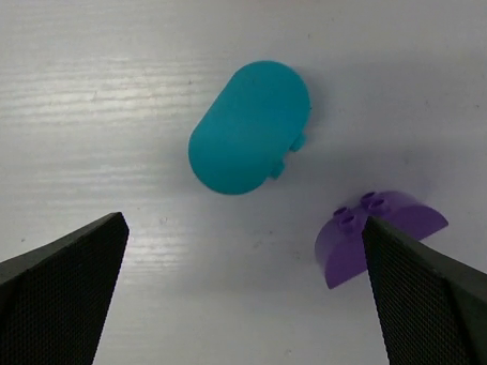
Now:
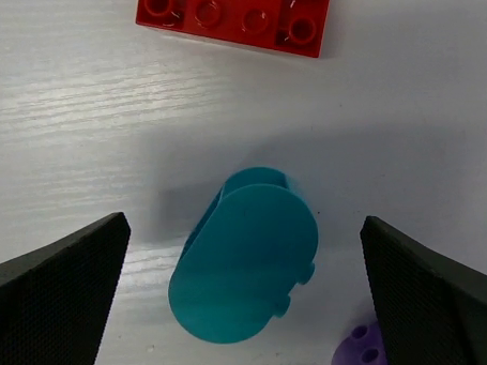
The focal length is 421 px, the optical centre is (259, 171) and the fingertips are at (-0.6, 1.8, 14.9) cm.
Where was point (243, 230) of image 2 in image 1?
[251, 95]
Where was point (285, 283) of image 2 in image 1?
[281, 145]
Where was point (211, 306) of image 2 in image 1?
[222, 158]
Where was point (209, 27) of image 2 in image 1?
out of view
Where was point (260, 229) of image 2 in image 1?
[264, 96]
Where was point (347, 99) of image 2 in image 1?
[337, 13]
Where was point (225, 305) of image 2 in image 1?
[233, 158]
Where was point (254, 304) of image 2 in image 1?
[255, 159]
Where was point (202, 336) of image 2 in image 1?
[213, 186]
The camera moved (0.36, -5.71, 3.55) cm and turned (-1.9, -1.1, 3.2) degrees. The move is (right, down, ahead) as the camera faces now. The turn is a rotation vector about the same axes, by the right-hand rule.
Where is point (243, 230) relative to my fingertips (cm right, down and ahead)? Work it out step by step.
Same point in image 1: (251, 95)
Lens distortion: small
With the camera's turn undone = (251, 95) rotated by (1.9, 1.1, -3.2) degrees = (254, 81)
Parallax in y = 81 - 230 = -149 px
Pixels from centre = 81 - 171 = -90 px
Depth = (focal length * move down - pixels from centre * move ahead) / parallax = (421 * (-5.71) - (-90) * 3.55) / (-149) = (-2403.91 - (-319.5)) / (-149) = -2084.41 / (-149) = 14.0 cm
Right of the camera = (x - centre x) * depth / focal length = (243 - 259) * 14.0 / 421 = -0.5 cm
Down from the camera = (y - centre y) * depth / focal length = (230 - 171) * 14.0 / 421 = 2.0 cm
From the fingertips = (right, down, depth) - fingertips = (-0.5, 2.0, 14.0) - (-0.6, 1.8, 14.9) = (0.1, 0.2, -0.9) cm
Between the fingers? yes
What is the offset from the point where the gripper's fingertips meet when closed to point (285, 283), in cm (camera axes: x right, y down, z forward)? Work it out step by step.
Same point in image 1: (281, 145)
Lens distortion: small
With the camera's turn undone = (281, 145) rotated by (1.9, 1.1, -3.2) degrees = (287, 130)
Parallax in y = 130 - 283 = -153 px
Pixels from centre = 130 - 171 = -41 px
Depth = (focal length * move down - pixels from centre * move ahead) / parallax = (421 * (-5.71) - (-41) * 3.55) / (-153) = (-2403.91 - (-145.55)) / (-153) = -2258.36 / (-153) = 14.8 cm
Right of the camera = (x - centre x) * depth / focal length = (285 - 259) * 14.8 / 421 = 0.9 cm
Down from the camera = (y - centre y) * depth / focal length = (283 - 171) * 14.8 / 421 = 3.9 cm
From the fingertips = (right, down, depth) - fingertips = (0.9, 3.9, 14.8) - (-0.6, 1.8, 14.9) = (1.5, 2.1, -0.1) cm
Between the fingers? maybe
